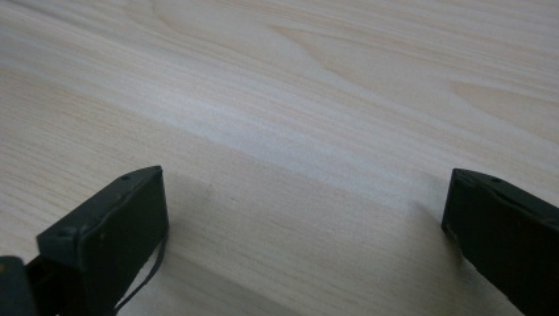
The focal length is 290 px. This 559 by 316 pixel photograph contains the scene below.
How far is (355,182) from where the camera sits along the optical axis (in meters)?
0.105

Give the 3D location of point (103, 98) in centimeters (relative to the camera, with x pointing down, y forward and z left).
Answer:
(-2.5, 12.1, 7.5)

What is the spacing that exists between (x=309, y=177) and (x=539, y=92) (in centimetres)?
11.1

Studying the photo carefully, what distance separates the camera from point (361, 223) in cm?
9.8

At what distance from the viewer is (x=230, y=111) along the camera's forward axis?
0.119m

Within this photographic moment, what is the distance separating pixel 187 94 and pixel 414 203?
0.100m

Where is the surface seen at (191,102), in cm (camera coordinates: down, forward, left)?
(-2.4, 12.1, 3.7)

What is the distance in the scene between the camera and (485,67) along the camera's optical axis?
13.1 centimetres

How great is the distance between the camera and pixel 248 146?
111mm

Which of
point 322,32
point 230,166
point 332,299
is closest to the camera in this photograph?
point 332,299

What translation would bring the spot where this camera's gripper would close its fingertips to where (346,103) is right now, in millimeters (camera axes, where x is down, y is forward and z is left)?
(-30, 9, -19)

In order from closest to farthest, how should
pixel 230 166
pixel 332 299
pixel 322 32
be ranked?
1. pixel 332 299
2. pixel 230 166
3. pixel 322 32

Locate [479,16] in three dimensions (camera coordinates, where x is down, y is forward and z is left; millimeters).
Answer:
(-73, 147, -104)

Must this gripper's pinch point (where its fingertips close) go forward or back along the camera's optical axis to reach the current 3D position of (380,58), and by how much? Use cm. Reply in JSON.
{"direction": "forward", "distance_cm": 2.1}

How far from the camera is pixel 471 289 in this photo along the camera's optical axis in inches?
3.51

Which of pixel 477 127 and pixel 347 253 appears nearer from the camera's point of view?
pixel 347 253

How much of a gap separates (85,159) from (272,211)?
0.243 feet

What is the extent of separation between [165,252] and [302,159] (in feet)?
0.187

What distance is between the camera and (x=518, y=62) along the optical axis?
132 mm

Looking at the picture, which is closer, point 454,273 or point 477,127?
point 454,273

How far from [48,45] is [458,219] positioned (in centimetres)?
18.4

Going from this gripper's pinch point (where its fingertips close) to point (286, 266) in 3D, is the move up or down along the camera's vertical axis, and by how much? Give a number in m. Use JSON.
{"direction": "down", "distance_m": 0.028}

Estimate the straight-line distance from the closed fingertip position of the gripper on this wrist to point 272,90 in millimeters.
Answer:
39

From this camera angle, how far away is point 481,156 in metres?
0.110

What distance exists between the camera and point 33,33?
13.9 cm

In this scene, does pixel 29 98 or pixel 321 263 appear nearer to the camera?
pixel 321 263
